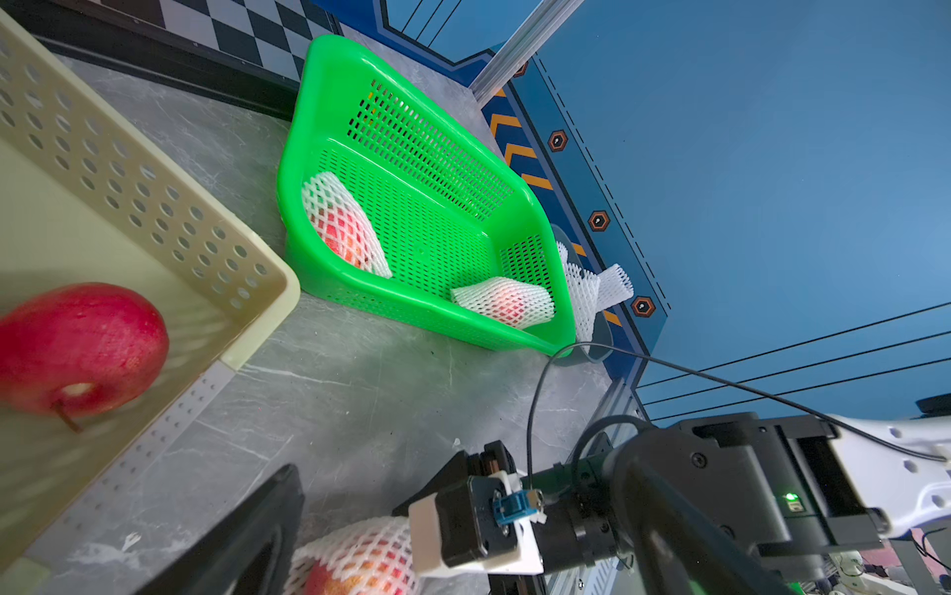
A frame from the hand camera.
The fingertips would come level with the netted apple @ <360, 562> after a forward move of 4.3 centimetres.
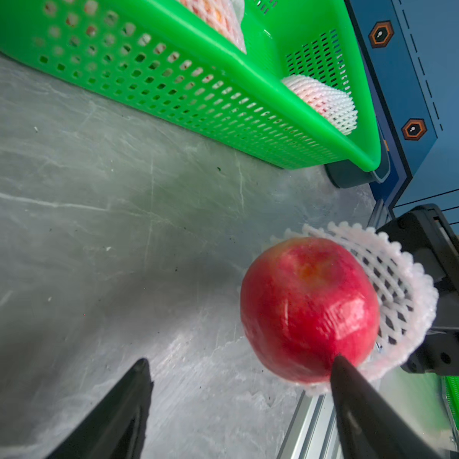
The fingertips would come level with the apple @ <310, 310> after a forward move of 1.0 centimetres.
